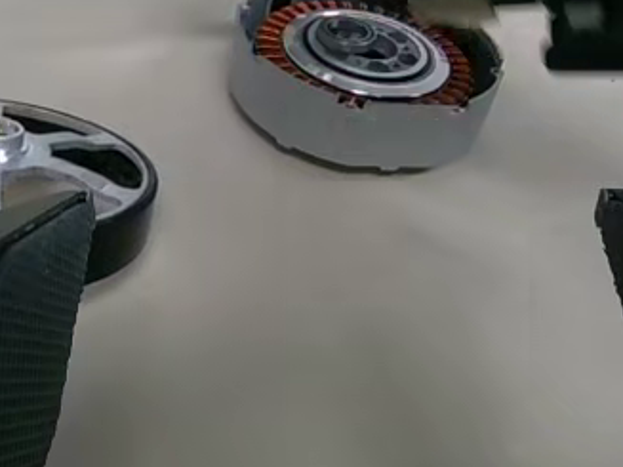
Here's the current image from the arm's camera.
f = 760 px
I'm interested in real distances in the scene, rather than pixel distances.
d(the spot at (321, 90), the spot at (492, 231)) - 6.9 centimetres.
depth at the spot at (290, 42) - 24.9 centimetres.
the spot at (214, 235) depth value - 20.9 centimetres.
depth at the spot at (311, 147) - 23.6 centimetres.
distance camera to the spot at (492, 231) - 23.6 centimetres.
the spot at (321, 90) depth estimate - 22.6 centimetres.
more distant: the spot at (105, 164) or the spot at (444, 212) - The spot at (444, 212).
